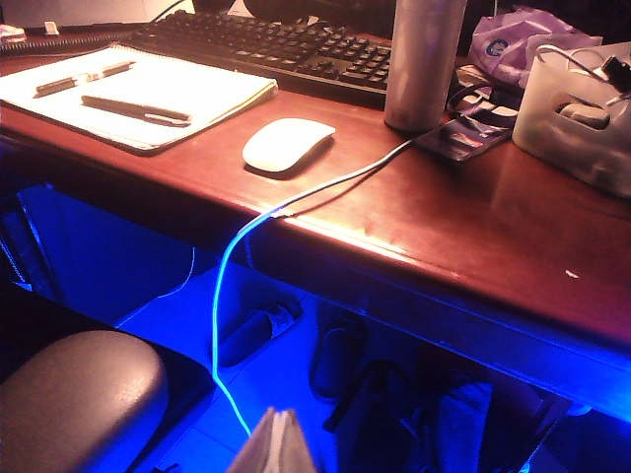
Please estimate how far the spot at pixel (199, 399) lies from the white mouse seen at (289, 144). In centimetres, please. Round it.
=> ~30 cm
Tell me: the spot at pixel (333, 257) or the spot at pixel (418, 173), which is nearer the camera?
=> the spot at pixel (333, 257)
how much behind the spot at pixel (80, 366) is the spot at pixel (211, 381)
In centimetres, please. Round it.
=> ~23 cm
